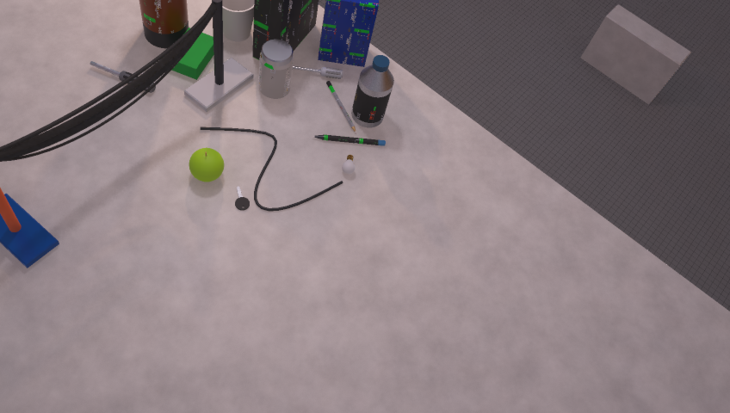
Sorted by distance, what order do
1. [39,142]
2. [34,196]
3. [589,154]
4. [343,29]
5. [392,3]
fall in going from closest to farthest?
[39,142] → [34,196] → [343,29] → [589,154] → [392,3]

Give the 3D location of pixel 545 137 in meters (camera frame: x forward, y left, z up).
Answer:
(2.350, -0.625, 0.240)

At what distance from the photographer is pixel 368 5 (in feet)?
4.178

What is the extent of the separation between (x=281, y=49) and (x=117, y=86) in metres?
0.317

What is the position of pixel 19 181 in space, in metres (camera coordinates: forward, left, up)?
(1.151, 0.587, 0.043)

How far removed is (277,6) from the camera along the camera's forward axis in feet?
4.055

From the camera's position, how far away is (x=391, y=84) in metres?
1.252

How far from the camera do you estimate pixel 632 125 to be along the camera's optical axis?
8.030 ft

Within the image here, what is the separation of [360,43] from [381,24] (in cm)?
120.1

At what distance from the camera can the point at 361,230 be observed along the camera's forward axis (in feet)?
3.972

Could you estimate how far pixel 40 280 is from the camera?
1.069 metres

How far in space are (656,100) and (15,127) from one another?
2.182 metres

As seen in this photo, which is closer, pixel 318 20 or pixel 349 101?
pixel 349 101

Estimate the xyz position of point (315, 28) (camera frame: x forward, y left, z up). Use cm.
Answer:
(144.9, 10.6, 38.0)

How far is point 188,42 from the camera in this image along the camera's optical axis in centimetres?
114.3

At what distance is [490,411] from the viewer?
3.534 ft

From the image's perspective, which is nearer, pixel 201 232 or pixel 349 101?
pixel 201 232

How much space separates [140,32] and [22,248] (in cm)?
51.6

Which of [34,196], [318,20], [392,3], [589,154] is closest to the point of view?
[34,196]

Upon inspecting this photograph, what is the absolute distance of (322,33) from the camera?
1.340m

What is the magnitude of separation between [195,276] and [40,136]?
1.042ft

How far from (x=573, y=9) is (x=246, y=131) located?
191.1 centimetres
